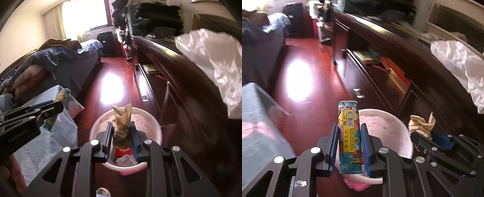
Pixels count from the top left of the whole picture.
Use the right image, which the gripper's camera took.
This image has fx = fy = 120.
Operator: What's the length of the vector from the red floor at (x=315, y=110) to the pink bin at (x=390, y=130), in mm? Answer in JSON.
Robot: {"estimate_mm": 652}
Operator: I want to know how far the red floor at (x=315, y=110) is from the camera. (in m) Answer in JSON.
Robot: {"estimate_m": 0.865}
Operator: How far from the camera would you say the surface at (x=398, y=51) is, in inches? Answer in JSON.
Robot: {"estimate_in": 14.7}
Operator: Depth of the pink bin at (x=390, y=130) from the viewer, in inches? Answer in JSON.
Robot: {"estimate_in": 15.7}
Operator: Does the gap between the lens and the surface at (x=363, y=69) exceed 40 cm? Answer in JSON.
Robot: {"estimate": true}
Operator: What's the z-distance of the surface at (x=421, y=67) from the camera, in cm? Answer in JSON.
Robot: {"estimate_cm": 30.4}
